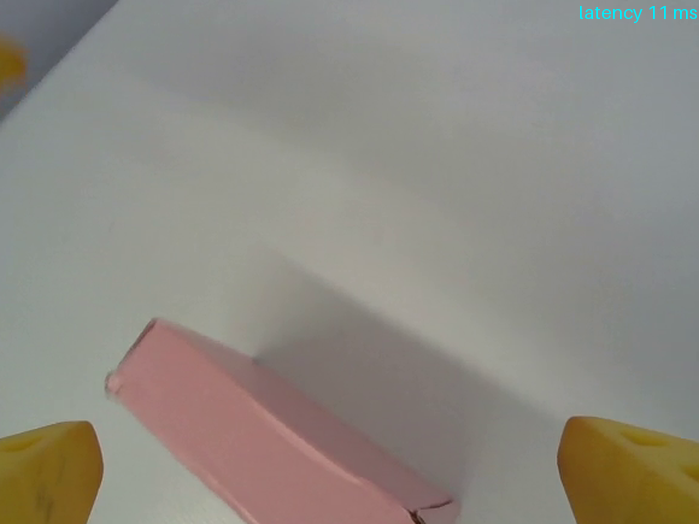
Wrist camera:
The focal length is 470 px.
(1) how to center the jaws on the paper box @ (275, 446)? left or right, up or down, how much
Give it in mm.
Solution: left 21 / down 69
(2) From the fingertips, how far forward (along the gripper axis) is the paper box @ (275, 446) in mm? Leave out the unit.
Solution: 63
